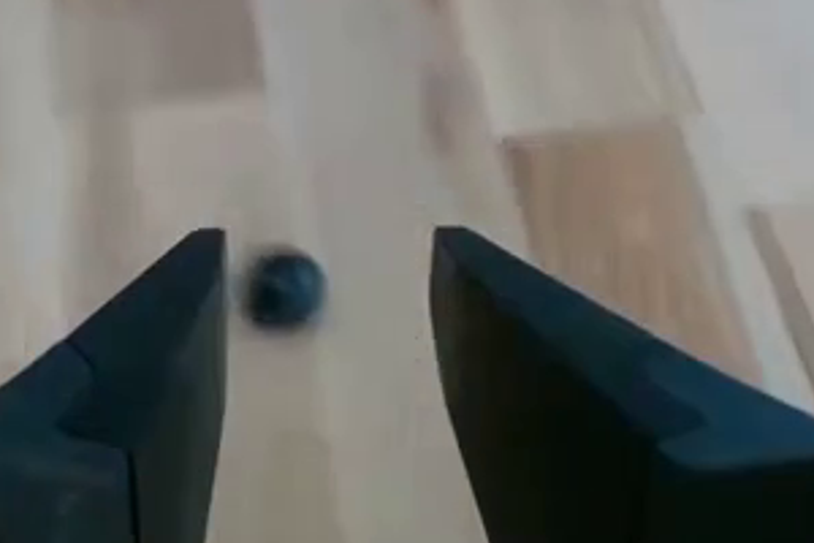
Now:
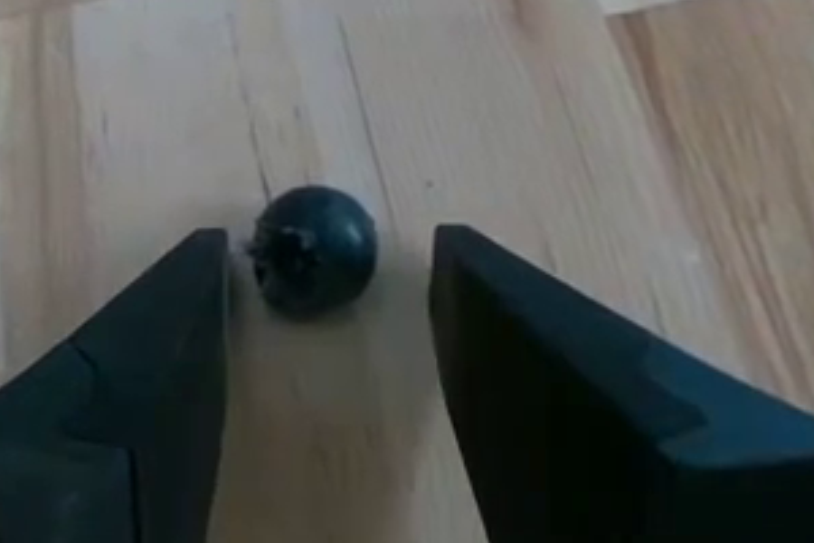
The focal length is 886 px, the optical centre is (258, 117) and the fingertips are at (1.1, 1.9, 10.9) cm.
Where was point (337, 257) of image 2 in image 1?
[301, 307]
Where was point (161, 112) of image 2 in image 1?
[185, 192]
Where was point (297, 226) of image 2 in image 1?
[276, 283]
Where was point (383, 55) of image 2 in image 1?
[343, 163]
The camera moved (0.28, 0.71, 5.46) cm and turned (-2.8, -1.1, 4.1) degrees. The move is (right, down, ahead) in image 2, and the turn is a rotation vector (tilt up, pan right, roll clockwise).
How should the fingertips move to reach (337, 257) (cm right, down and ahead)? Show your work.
In image 1: (301, 307)
Lens distortion: small
With the camera's turn undone = (301, 307) rotated by (2.8, 1.1, -4.1) degrees = (329, 258)
Shift in x = 329 - 337 = -8 px, too small to triangulate
Depth ≈ 10.5 cm
Right of the camera = (x - centre x) * depth / focal length = (337 - 258) * 10.5 / 886 = 0.9 cm
Down from the camera = (y - centre y) * depth / focal length = (257 - 117) * 10.5 / 886 = 1.7 cm
From the fingertips = (right, down, depth) - fingertips = (0.9, 1.7, 10.5) - (1.1, 1.9, 10.9) = (-0.2, -0.2, -0.4) cm
Between the fingers? yes
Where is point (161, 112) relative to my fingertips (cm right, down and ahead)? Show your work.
In image 1: (185, 192)
Lens distortion: small
With the camera's turn undone = (185, 192) rotated by (2.8, 1.1, -4.1) degrees = (206, 153)
Shift in x = 206 - 161 = 45 px
Pixels from centre = 206 - 258 = -52 px
Depth = (focal length * move right - pixels from centre * move ahead) / shift = (886 * 0.28 - (-52) * 5.46) / 45 = (248.08 - (-283.92)) / 45 = 532 / 45 = 11.8 cm
Right of the camera = (x - centre x) * depth / focal length = (161 - 258) * 11.8 / 886 = -1.3 cm
Down from the camera = (y - centre y) * depth / focal length = (112 - 117) * 11.8 / 886 = -0.1 cm
From the fingertips = (right, down, depth) - fingertips = (-1.3, -0.1, 11.8) - (1.1, 1.9, 10.9) = (-2.4, -2.0, 0.9) cm
Between the fingers? maybe
